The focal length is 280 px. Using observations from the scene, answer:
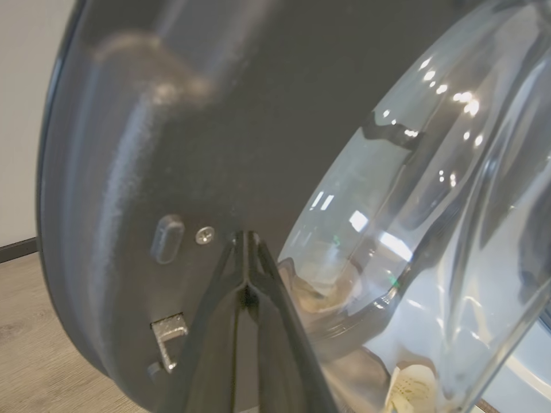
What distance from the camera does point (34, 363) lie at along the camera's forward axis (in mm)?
473

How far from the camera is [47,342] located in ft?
1.668

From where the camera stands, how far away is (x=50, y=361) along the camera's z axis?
484 millimetres

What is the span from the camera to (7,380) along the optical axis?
43.8cm

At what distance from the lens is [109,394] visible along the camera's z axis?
471mm

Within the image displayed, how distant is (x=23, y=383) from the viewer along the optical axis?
17.44 inches

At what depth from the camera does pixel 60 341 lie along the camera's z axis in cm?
51.7

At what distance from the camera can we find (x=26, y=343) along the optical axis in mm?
496
